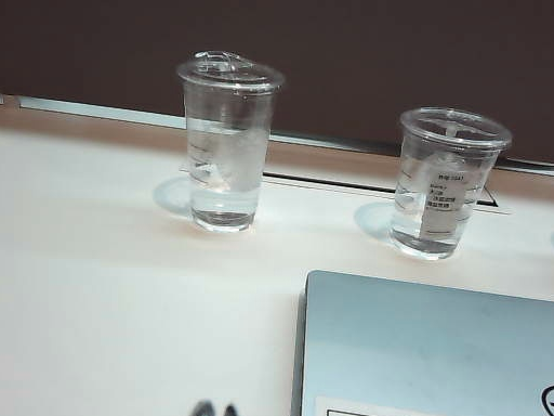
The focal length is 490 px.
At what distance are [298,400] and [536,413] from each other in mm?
138

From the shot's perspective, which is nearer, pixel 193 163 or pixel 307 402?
pixel 307 402

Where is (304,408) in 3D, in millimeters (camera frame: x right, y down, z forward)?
(15, 112, 271)

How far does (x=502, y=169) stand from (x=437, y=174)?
0.354m

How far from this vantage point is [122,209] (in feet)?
1.640

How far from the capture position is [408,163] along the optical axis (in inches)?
17.52

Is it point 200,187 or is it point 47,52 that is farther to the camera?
point 47,52

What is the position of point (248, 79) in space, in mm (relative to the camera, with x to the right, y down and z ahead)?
(-24, -108, 418)

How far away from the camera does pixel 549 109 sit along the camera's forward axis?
0.667 meters

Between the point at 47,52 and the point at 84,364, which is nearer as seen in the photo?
the point at 84,364

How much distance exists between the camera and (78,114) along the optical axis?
0.759 metres

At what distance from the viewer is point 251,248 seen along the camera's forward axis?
0.457m

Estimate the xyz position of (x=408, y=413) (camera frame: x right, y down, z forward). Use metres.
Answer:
(0.074, 0.116, 0.276)

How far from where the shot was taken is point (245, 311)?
0.373 metres

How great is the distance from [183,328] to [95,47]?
506 millimetres

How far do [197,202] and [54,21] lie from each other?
15.84 inches

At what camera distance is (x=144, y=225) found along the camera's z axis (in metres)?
0.474

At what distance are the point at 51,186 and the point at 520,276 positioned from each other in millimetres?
483

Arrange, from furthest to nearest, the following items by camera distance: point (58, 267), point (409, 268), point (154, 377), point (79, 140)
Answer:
point (79, 140), point (409, 268), point (58, 267), point (154, 377)

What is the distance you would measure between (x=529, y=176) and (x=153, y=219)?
1.747 ft

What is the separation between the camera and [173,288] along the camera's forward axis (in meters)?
0.390

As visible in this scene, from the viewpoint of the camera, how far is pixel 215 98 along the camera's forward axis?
0.412 meters

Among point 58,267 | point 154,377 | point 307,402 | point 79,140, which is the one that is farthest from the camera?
point 79,140
